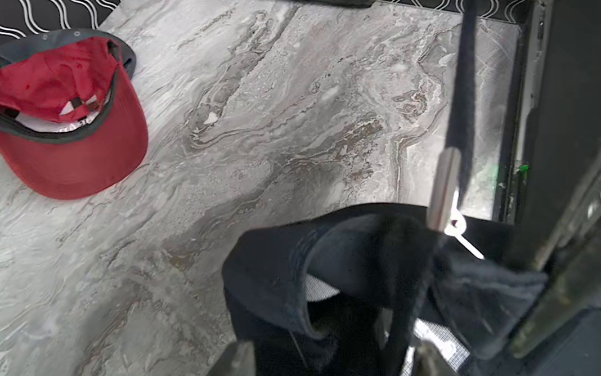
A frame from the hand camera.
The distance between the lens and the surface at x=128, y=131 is 20.7 inches.
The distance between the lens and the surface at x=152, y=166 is 21.3 inches.
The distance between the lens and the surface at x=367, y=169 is 18.9 inches.
